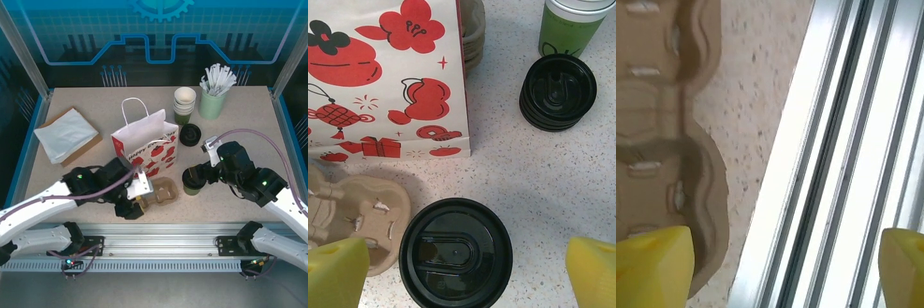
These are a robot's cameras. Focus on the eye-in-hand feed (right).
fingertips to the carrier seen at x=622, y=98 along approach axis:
0.117 meters
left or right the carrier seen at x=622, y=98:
Left
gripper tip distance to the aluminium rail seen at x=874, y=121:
0.193 meters
